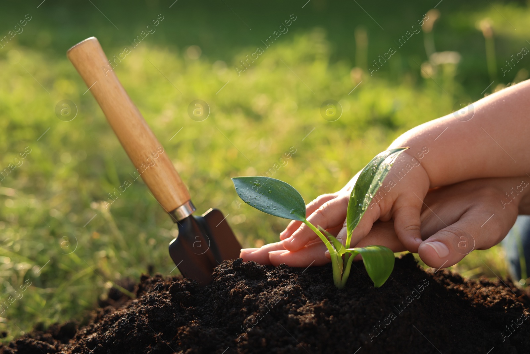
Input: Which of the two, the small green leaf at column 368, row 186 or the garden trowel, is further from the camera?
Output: the garden trowel
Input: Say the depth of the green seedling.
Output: 14 inches
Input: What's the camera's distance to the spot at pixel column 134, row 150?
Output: 17 inches
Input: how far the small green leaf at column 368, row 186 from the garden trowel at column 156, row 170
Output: 7 inches
